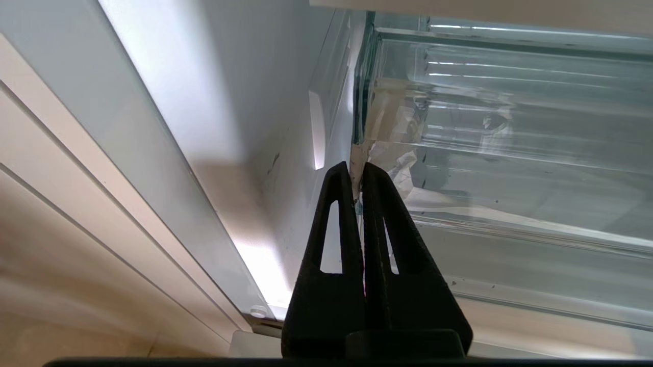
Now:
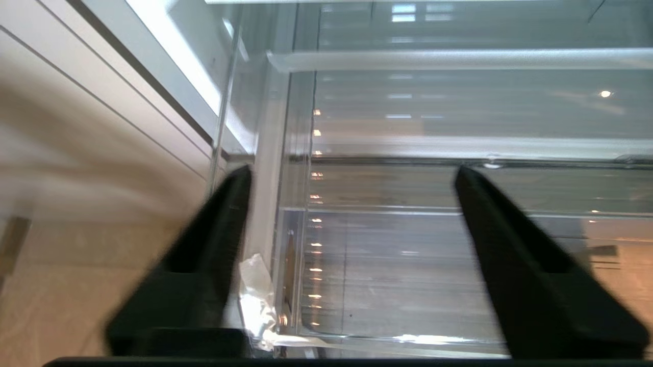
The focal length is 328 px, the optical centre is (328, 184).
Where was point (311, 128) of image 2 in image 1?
hidden
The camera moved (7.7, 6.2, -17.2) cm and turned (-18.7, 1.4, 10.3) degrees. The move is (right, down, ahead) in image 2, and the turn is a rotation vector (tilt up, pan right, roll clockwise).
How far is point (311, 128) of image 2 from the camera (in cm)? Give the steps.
In image 1: hidden, so can't triangulate
Depth by eye ~ 37.1 cm
